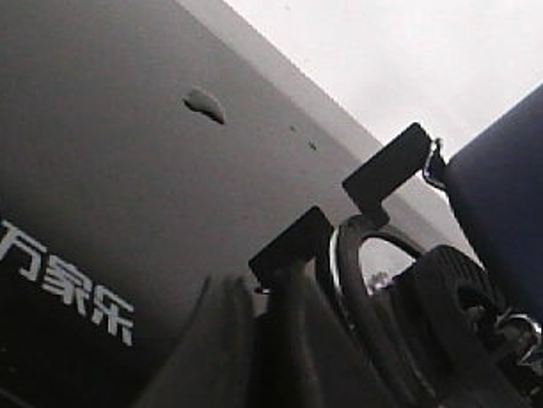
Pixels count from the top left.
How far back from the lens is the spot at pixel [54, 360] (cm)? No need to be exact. 21
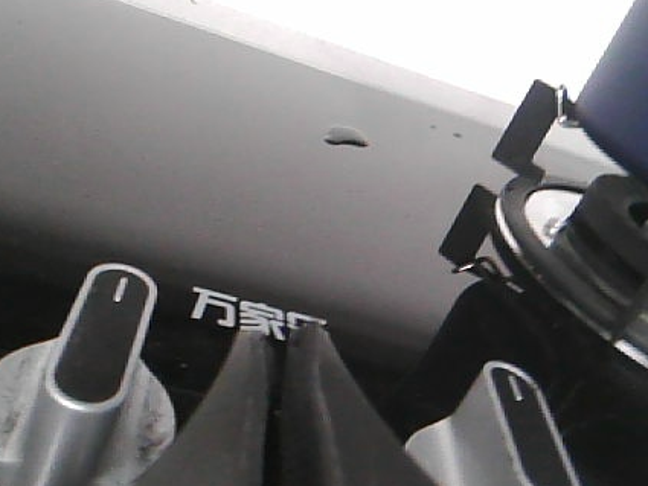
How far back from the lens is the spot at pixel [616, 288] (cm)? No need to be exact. 33
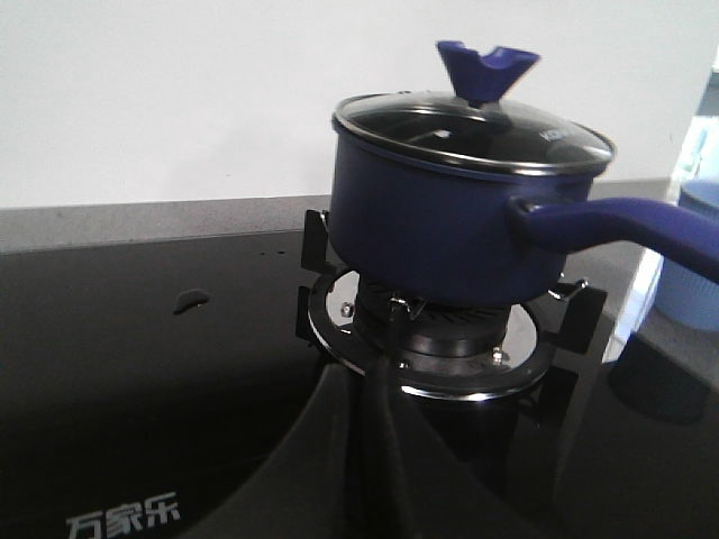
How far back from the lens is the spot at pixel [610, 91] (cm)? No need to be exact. 71
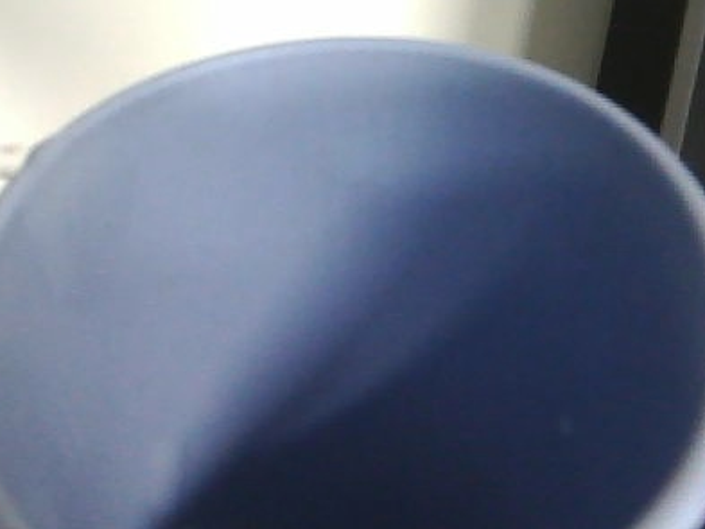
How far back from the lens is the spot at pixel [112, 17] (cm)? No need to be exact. 34
